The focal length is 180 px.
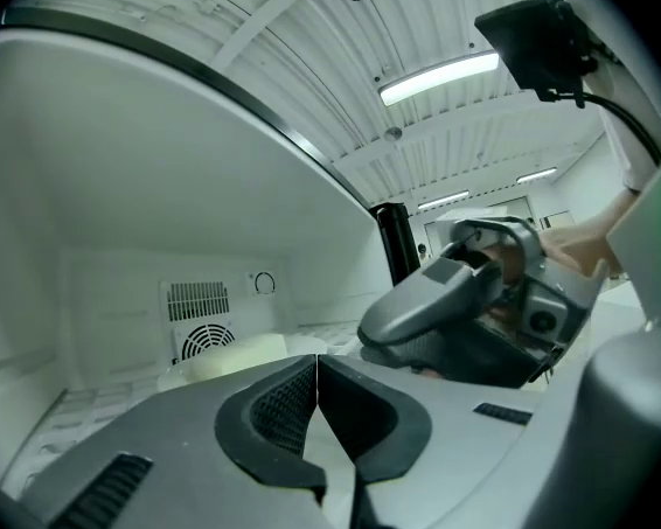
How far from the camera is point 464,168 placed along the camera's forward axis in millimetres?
3375

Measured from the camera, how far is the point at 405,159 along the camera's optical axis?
3015 millimetres

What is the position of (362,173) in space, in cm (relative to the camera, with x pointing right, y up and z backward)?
(66.0, 183.6, -332.5)

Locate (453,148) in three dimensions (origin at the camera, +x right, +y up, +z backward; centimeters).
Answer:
(240.0, 224.0, -271.3)

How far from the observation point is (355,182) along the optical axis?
362.2cm

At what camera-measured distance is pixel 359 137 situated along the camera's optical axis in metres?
2.355

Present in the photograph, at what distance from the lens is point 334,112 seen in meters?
1.862

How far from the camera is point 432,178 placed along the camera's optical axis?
3.737 metres

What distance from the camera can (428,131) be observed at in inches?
84.94

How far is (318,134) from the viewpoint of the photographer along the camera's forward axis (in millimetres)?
2195

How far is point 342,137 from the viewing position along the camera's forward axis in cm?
231.3

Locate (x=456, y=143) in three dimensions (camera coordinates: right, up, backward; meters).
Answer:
(2.347, 2.256, -2.549)

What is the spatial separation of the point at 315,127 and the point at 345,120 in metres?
0.404

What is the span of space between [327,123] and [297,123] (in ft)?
1.331
